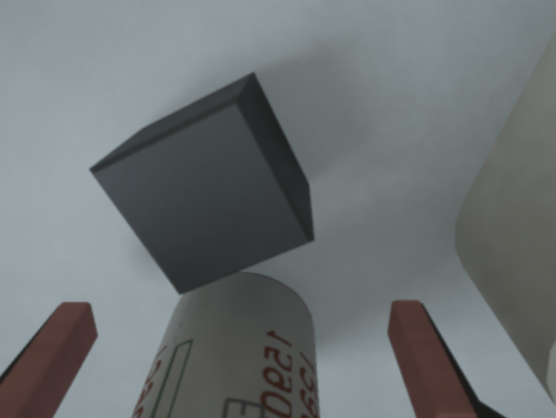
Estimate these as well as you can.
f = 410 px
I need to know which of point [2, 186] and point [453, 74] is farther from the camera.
point [2, 186]

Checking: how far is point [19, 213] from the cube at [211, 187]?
8.7 centimetres

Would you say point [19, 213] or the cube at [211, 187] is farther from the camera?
point [19, 213]

